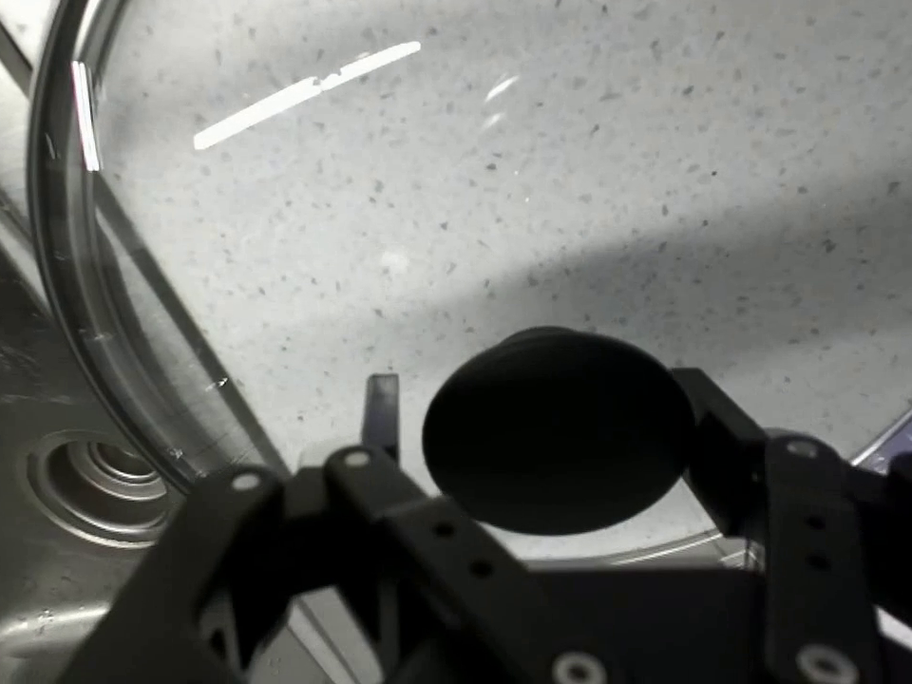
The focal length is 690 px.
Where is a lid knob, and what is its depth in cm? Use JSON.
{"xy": [558, 436], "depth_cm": 15.1}
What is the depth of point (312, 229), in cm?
20.1
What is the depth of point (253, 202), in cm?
19.8
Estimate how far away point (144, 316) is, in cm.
22.5
